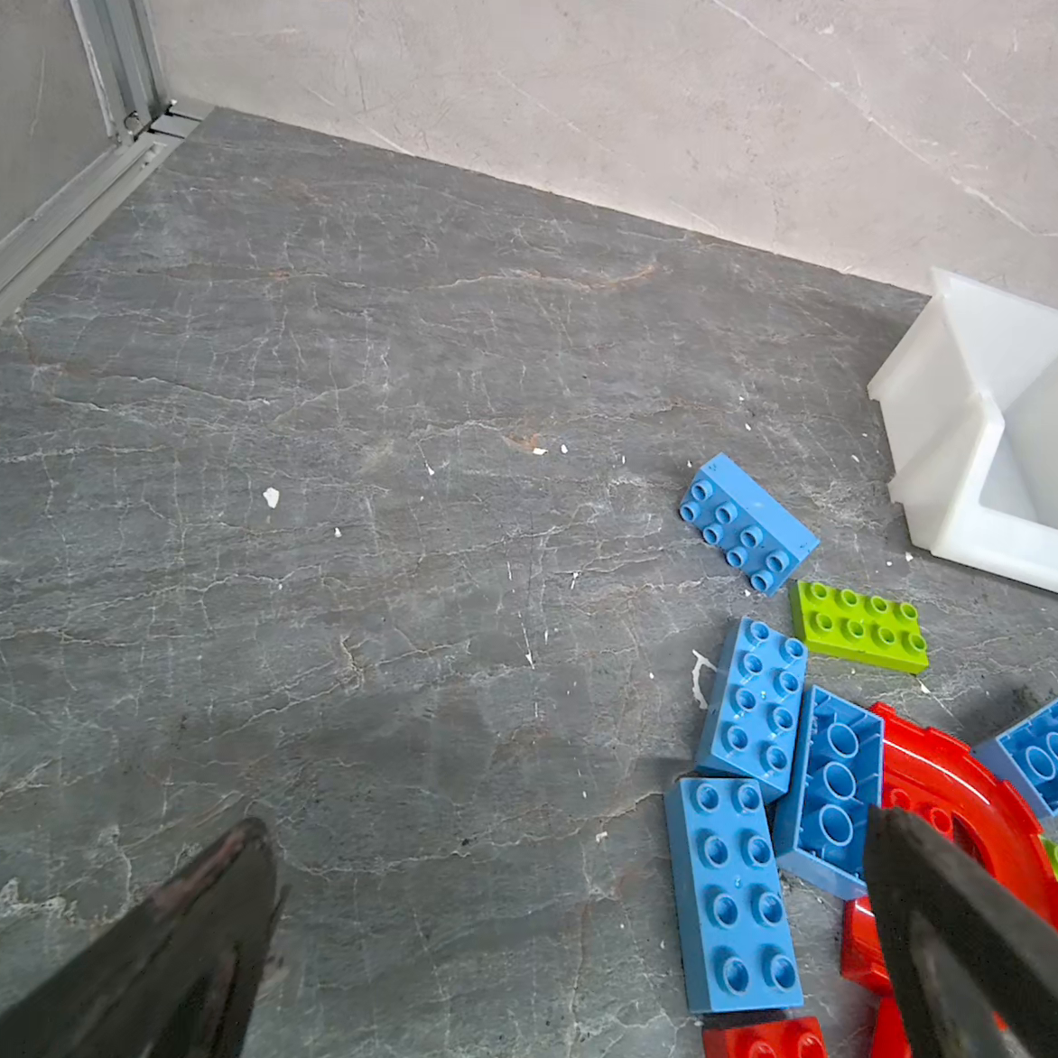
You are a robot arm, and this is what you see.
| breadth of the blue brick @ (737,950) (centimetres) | 3.6 |
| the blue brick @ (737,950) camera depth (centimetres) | 19.3 |
